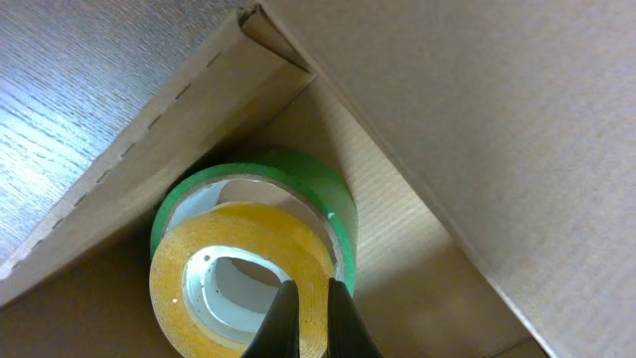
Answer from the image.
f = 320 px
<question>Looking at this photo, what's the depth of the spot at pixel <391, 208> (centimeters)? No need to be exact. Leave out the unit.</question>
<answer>17</answer>
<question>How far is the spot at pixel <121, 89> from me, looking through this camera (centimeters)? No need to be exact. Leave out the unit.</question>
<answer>18</answer>
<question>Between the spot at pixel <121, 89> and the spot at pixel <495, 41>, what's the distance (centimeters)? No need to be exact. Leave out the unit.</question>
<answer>19</answer>
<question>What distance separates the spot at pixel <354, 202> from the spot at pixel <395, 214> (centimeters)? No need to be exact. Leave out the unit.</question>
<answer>2</answer>
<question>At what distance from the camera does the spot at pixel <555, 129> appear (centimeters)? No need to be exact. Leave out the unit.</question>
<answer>7</answer>
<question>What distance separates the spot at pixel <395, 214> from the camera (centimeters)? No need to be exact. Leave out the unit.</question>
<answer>18</answer>
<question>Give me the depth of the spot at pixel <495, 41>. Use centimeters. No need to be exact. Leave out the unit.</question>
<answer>7</answer>
